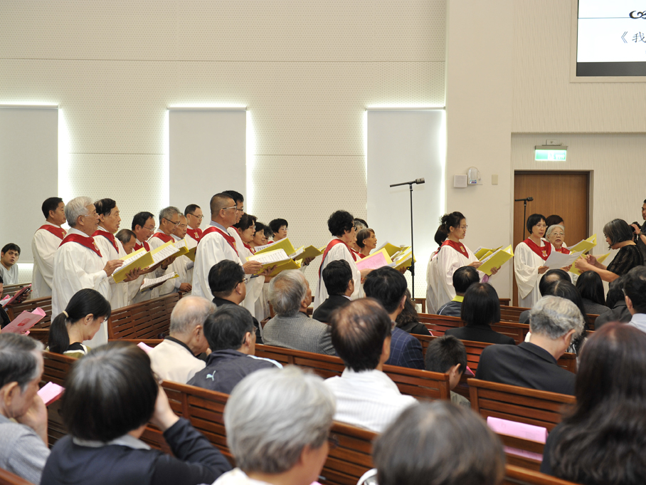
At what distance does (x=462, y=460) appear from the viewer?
2.71 ft

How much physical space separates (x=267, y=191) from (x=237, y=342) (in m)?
5.62

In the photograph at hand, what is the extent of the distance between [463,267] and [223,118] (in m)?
4.74

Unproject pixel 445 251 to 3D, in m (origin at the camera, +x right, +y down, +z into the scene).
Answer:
(1.27, 0.09, 5.95)

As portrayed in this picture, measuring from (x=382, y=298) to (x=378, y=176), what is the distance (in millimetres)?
4940

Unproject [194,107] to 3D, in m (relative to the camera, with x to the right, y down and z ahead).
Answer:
(-1.71, -1.79, 7.71)

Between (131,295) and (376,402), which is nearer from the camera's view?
(376,402)

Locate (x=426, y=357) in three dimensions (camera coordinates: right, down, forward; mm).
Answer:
(463, 512, 2562)

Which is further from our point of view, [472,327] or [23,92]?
[23,92]

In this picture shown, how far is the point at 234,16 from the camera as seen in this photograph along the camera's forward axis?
25.2 ft

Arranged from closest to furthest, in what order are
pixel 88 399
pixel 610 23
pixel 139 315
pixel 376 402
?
pixel 88 399 → pixel 376 402 → pixel 139 315 → pixel 610 23

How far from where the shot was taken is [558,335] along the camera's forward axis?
2.19m

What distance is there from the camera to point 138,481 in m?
1.26

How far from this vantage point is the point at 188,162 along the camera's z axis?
25.3ft

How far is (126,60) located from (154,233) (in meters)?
3.02

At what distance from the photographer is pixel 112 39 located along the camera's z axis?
771cm

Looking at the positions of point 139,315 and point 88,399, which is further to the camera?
point 139,315

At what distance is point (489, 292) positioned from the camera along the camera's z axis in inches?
114

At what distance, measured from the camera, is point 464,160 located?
287 inches

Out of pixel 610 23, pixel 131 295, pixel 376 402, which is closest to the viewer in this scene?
pixel 376 402

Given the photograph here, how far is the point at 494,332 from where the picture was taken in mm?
2916

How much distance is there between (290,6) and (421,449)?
7.68 metres

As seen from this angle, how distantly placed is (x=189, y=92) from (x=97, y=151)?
1.46 metres
